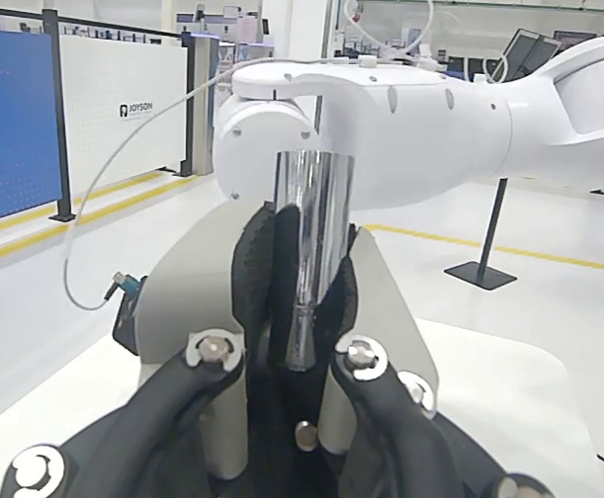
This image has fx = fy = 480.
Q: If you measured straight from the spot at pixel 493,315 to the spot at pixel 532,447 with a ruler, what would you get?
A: about 1.82 m
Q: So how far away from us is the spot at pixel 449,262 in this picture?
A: about 2.80 m
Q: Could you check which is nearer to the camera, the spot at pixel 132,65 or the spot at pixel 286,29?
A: the spot at pixel 132,65
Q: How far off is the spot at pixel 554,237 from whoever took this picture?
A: about 3.37 m
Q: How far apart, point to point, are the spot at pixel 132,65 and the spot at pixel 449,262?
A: about 2.46 m
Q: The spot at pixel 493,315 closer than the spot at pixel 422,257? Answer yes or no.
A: yes
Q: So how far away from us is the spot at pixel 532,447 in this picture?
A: about 0.53 m
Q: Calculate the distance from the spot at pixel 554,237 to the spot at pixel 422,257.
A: about 1.17 m
